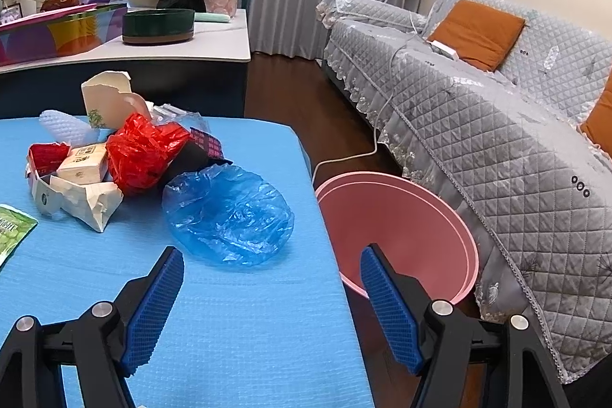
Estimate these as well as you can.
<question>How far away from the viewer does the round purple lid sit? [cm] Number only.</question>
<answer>can't see any round purple lid</answer>
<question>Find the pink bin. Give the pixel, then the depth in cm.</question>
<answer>column 396, row 232, 47.6cm</answer>
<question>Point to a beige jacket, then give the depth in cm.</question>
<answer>not visible</answer>
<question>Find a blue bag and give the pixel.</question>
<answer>column 229, row 213</answer>
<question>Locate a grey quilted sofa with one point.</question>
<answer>column 511, row 132</answer>
